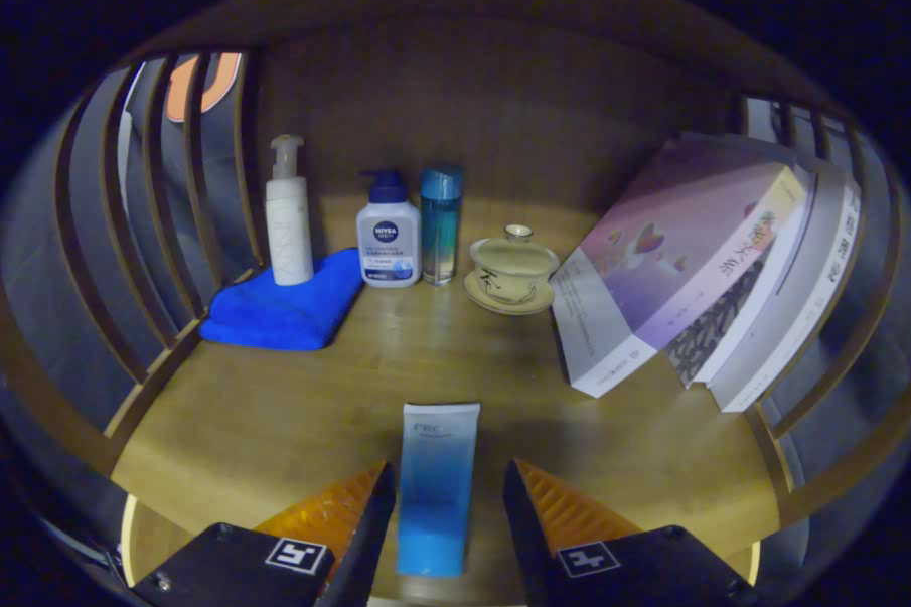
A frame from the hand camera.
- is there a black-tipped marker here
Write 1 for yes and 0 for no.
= 0
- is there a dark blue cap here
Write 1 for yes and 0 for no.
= 1
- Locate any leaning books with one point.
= (713,264)
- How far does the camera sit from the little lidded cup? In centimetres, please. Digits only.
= 25.9
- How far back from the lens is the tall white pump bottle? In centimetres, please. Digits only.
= 26.4
